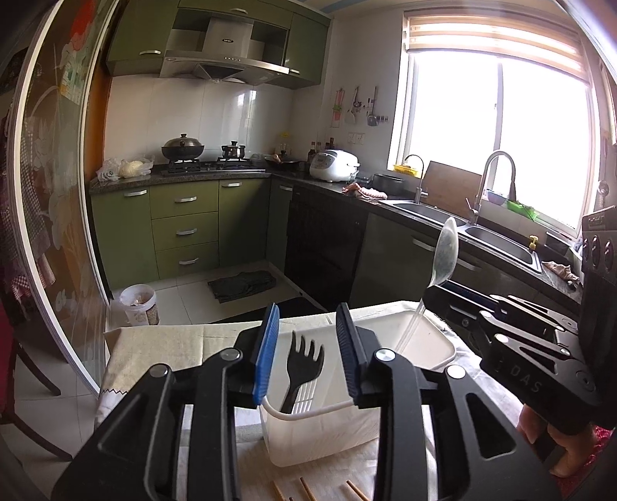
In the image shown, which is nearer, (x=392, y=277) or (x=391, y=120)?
(x=392, y=277)

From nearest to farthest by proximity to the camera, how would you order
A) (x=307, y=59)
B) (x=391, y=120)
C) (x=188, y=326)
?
(x=188, y=326), (x=391, y=120), (x=307, y=59)

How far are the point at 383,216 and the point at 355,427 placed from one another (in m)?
0.936

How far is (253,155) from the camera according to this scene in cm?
202.0

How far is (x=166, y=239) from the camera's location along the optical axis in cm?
135.5

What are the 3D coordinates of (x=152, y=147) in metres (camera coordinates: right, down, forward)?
(-1.207, -0.822, 1.437)

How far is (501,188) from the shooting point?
1010 millimetres

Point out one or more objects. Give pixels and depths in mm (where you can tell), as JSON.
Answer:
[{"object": "pale cloth-covered table", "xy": [162, 343], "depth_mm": 290}, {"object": "black plastic fork", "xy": [303, 368]}, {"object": "white translucent plastic bin", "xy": [320, 432], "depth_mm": 120}]

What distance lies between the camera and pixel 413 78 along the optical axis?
1.255m

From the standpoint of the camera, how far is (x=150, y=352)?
26.9 centimetres

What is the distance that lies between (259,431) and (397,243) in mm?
897

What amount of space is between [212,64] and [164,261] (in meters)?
1.416

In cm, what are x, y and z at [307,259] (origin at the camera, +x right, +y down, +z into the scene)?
(0.7, 4.0, 147.5)

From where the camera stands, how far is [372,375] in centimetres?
7.2

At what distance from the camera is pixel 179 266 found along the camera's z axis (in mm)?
1493

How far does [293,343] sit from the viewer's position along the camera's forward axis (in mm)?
153

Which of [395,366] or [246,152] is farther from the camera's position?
[246,152]

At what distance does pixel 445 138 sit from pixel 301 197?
1040 mm
